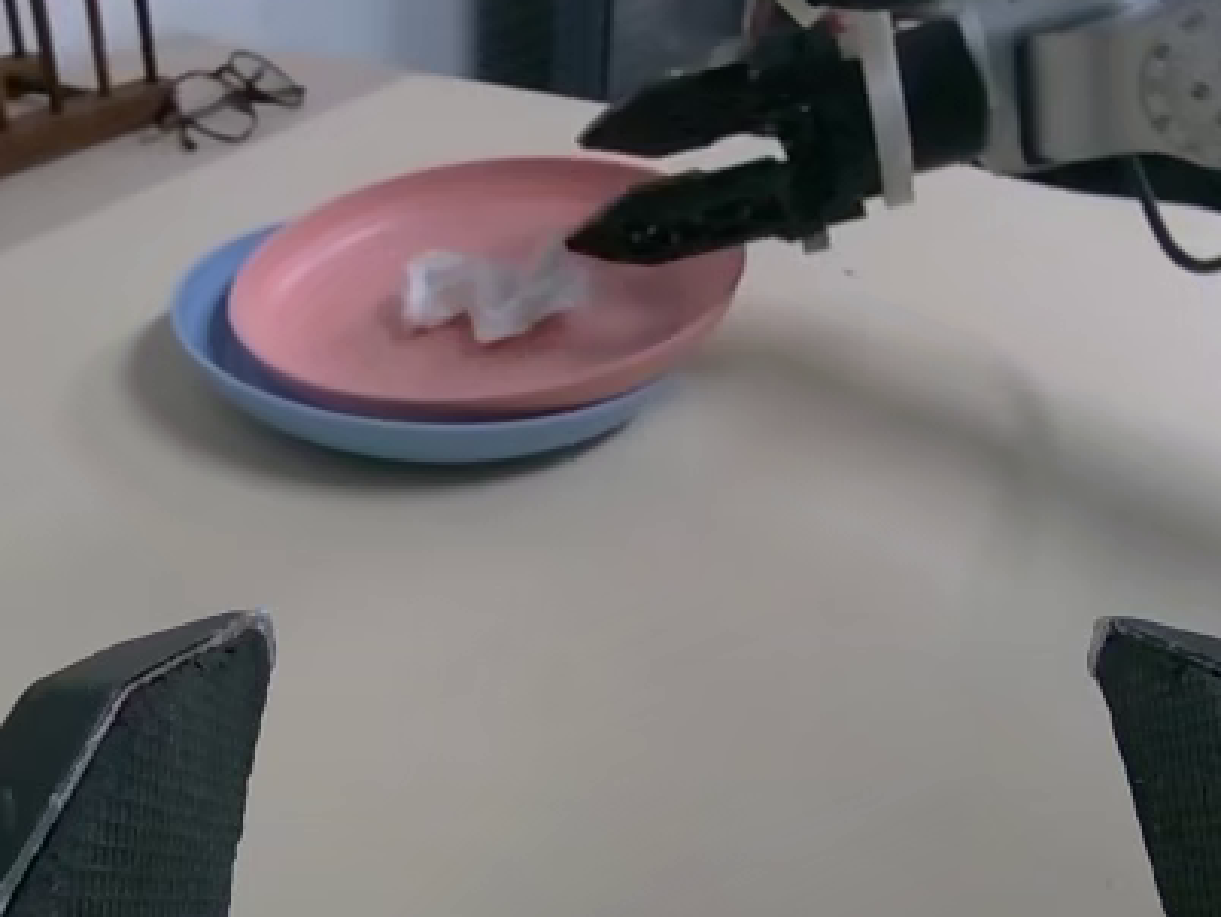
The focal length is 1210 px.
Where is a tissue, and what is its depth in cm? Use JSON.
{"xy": [481, 289], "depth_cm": 46.5}
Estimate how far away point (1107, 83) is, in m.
0.369
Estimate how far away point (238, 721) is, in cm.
9.6
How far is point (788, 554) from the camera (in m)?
0.363
